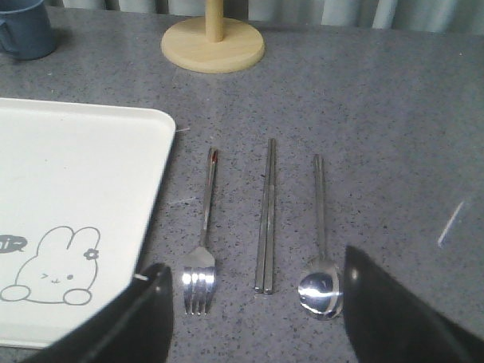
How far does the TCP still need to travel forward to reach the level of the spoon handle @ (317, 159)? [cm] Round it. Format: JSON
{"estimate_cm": 30}
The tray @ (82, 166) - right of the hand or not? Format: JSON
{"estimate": false}
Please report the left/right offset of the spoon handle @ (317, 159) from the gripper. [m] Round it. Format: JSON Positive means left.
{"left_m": -0.06}
